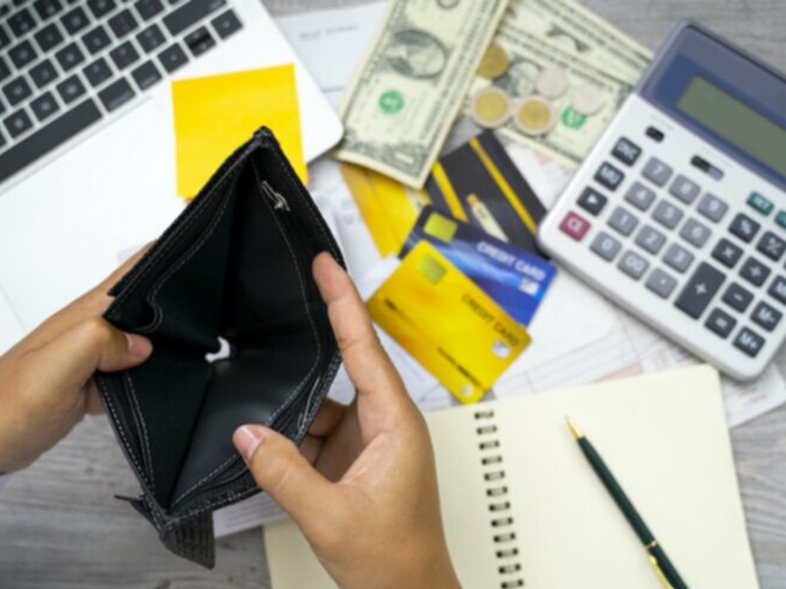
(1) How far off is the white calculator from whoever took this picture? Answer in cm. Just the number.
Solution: 72.2
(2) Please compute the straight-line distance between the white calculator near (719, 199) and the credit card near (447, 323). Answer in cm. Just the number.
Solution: 17.1
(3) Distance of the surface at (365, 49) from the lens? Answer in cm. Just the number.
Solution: 75.2
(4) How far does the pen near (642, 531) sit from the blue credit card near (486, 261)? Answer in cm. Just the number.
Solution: 17.9
